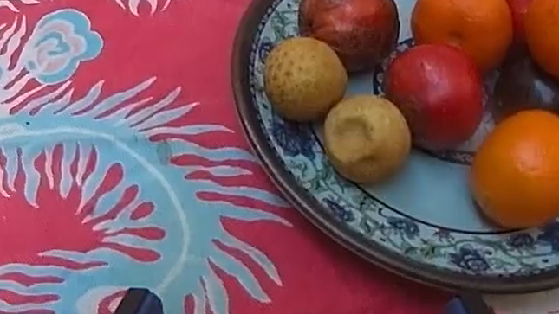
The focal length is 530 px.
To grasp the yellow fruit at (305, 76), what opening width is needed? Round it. 0.02 metres
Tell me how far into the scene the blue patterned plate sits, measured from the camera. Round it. 0.14 metres
